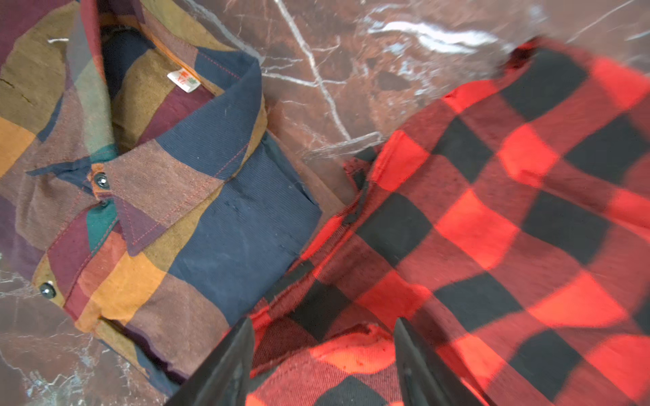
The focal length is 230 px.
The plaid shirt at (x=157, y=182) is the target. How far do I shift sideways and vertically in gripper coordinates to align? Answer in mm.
115 to the left, then 27 up
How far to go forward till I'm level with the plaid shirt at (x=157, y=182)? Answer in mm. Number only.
89
